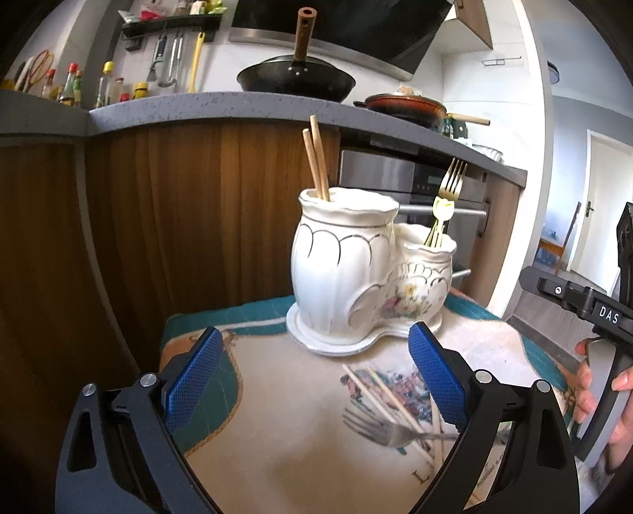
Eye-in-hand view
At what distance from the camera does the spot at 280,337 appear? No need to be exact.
252 mm

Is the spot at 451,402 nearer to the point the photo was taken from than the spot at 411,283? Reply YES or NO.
YES

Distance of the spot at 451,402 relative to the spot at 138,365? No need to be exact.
606 mm

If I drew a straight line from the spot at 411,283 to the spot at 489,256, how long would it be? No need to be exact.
956 mm

